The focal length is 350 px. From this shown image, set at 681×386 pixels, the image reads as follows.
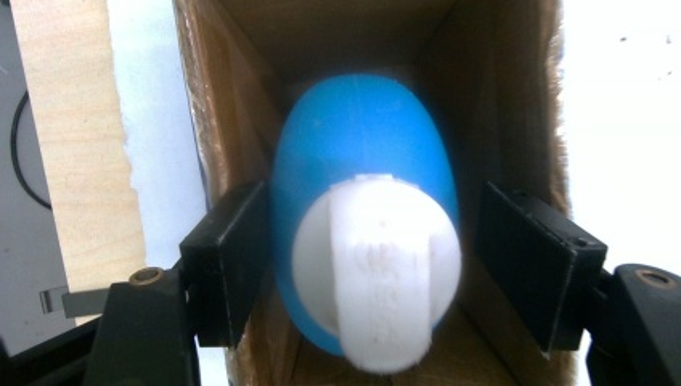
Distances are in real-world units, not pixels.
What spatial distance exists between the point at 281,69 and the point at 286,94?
2.7cm

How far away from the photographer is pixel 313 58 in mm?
187

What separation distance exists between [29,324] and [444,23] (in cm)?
131.8

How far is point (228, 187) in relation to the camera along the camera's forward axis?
0.296 ft

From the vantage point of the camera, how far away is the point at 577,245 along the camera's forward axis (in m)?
0.07

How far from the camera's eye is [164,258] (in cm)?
27.2

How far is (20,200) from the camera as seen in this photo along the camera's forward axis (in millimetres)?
950

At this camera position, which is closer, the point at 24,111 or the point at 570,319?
the point at 570,319

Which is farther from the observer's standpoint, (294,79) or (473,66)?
(294,79)

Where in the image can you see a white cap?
(376,274)

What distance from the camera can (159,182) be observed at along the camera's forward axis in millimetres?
266

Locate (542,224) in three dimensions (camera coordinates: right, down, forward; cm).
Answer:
(4.2, 0.7, 7.3)

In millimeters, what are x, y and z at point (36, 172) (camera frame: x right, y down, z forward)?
(-830, -56, 942)

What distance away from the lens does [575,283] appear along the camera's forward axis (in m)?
0.07

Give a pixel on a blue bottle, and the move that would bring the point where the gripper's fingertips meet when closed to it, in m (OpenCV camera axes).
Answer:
[362, 135], offset (-0.004, -0.022, -0.026)

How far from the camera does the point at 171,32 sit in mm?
258

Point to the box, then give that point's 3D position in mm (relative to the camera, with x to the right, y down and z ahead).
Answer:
[241, 105], at (-36, -32, 126)

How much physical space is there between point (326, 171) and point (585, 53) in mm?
261

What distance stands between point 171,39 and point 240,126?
0.19m

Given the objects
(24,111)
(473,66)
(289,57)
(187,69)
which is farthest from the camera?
(24,111)
